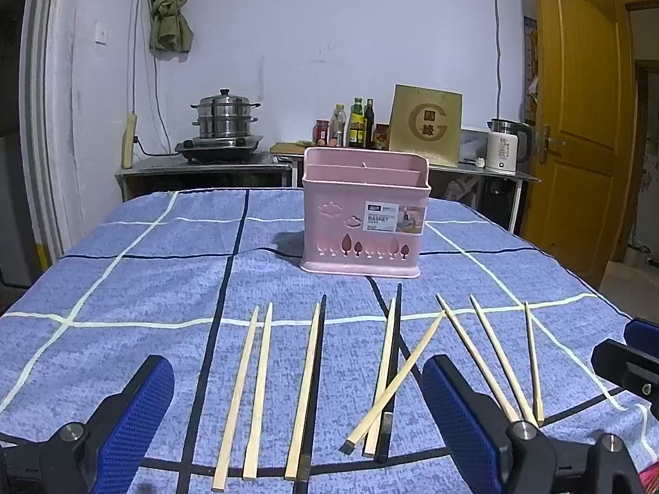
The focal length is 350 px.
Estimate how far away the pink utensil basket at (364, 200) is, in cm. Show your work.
Real size ≈ 13.9 cm
Edges: (304, 209), (424, 215)
Apparent size = √((424 − 304)² + (215 − 209)²) = 120 px
Depth = focal length × real size ÷ apparent size = 350 × 13.9 ÷ 120 = 40.5 cm
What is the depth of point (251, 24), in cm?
146.9
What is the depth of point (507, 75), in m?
1.485
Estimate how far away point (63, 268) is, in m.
0.401
